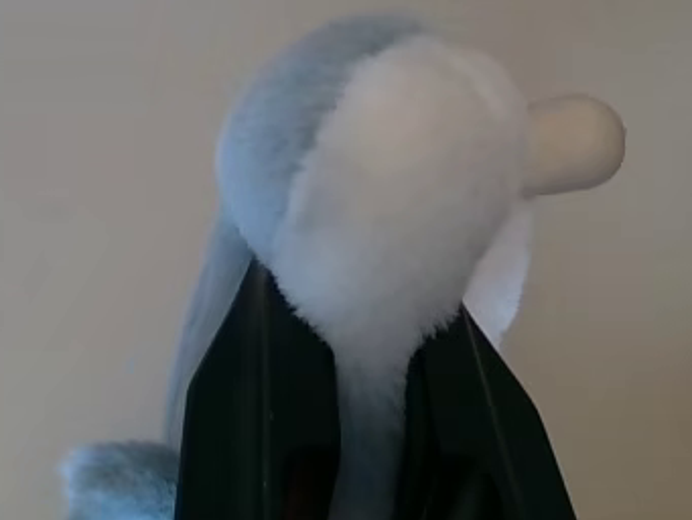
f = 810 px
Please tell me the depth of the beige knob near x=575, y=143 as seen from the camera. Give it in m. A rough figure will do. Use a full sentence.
Along the camera's viewing axis, the beige knob near x=575, y=143 is 0.20 meters out.
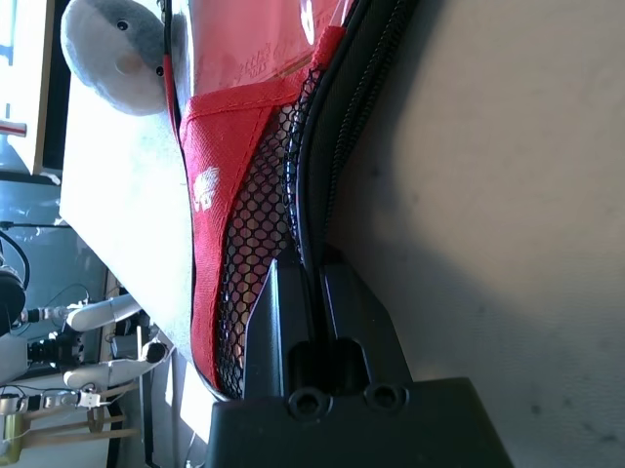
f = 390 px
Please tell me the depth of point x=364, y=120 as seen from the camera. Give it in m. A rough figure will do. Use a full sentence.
Along the camera's viewing axis, point x=364, y=120 is 0.13 meters out.
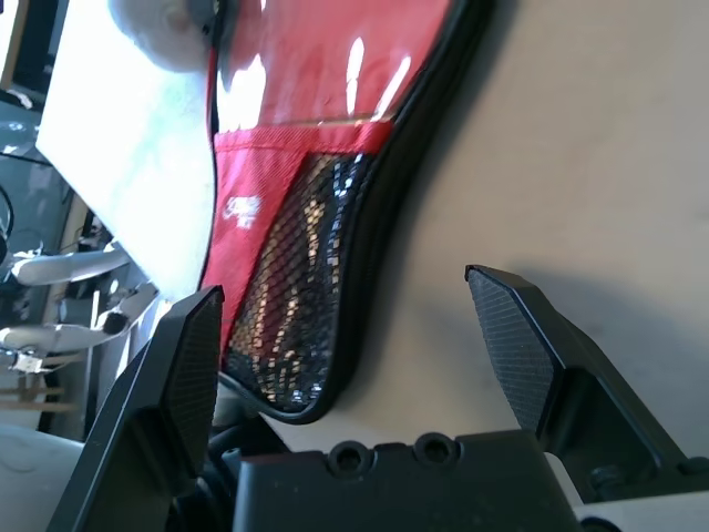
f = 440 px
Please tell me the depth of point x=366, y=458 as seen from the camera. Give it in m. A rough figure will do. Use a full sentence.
Along the camera's viewing axis, point x=366, y=458 is 0.06 meters out.
